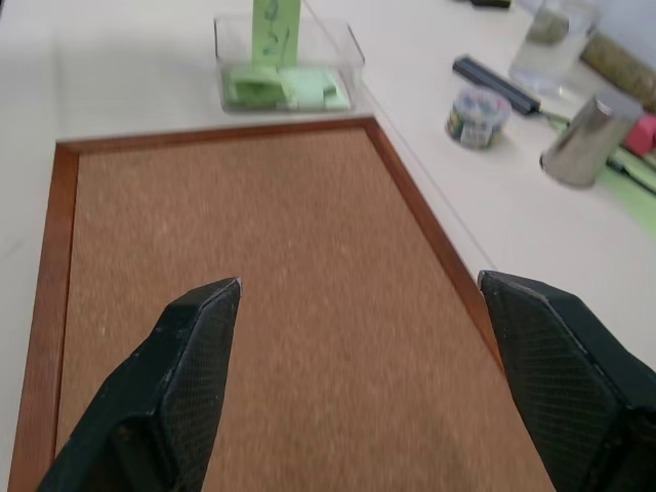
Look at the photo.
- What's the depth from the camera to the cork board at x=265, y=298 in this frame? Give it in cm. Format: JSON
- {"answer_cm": 27.0}
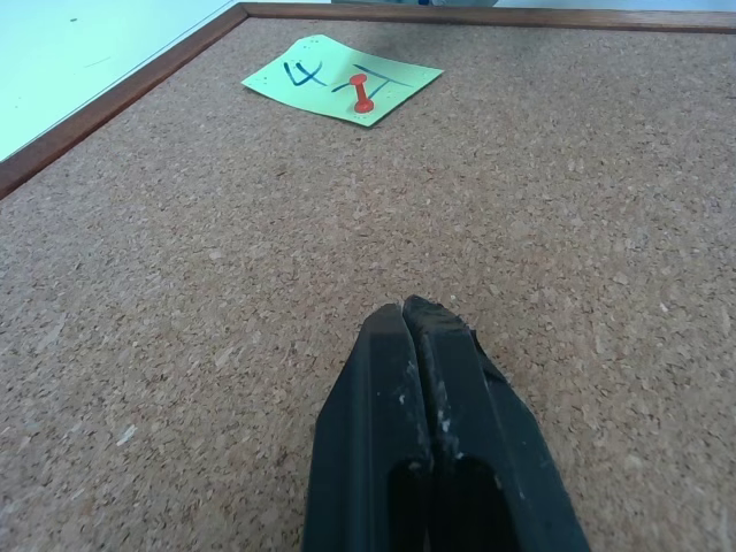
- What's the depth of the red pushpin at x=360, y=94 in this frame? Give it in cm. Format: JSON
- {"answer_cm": 18.2}
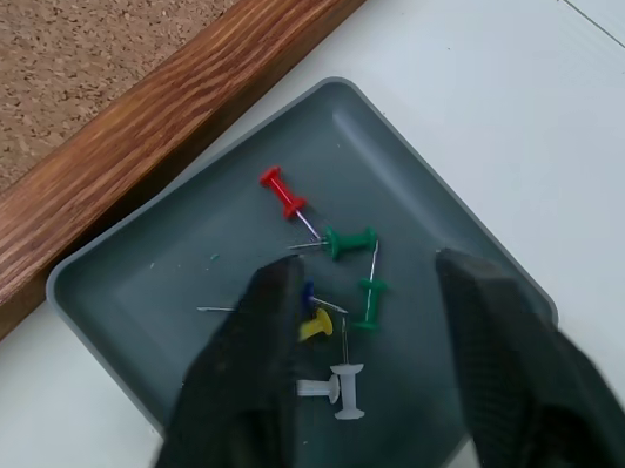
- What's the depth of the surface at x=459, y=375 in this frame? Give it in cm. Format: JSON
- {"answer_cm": 8.2}
